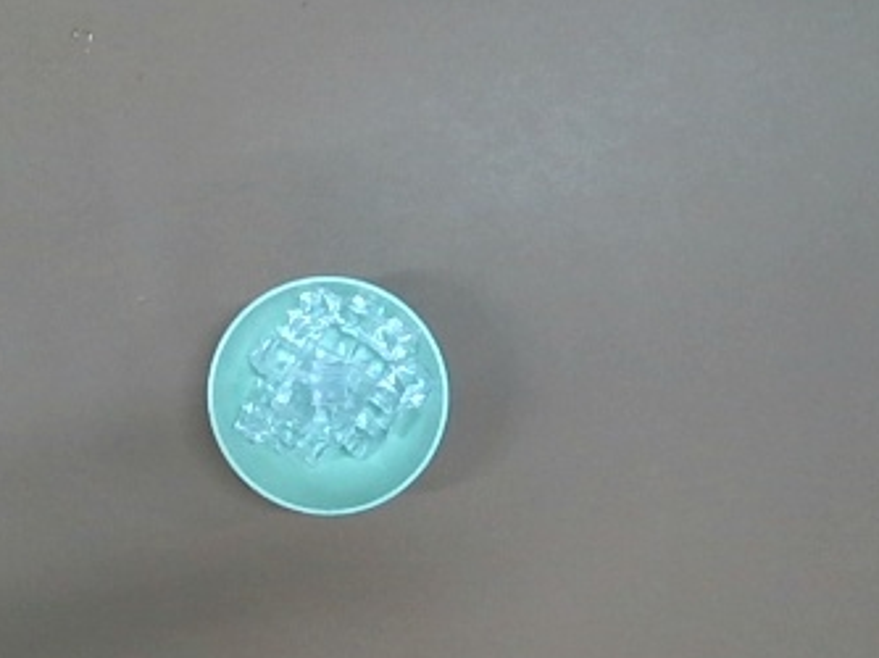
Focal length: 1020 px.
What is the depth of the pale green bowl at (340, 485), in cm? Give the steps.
Real size ≈ 13.7 cm
Edges: (209, 396), (446, 396)
Size in the image = 446 − 209 = 237 px
Distance from the camera = focal length × real size / size in the image = 1020 × 13.7 / 237 = 59.0 cm
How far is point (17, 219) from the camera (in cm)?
60.7
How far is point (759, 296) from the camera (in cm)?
61.8
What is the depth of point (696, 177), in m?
0.608
